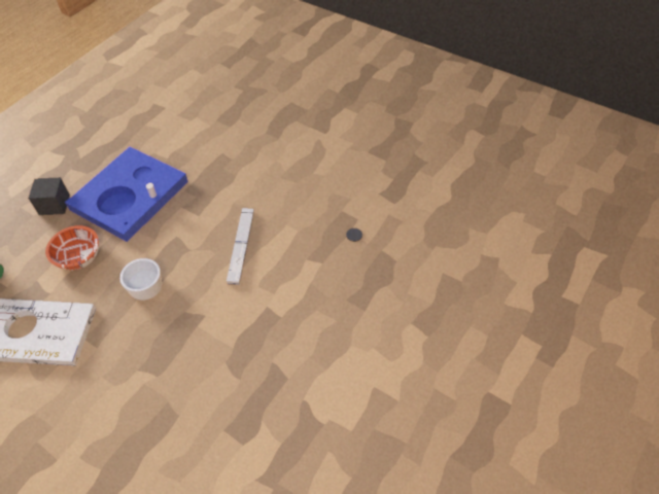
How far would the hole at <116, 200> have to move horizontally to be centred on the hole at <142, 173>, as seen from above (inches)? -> about 2.1 in
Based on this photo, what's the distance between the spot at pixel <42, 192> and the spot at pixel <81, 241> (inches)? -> about 3.2 in
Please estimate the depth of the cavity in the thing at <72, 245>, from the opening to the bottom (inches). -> about 0.6 in
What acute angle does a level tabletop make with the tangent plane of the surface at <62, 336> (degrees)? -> about 0 deg
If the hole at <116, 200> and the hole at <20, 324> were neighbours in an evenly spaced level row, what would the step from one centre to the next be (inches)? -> about 7.4 in
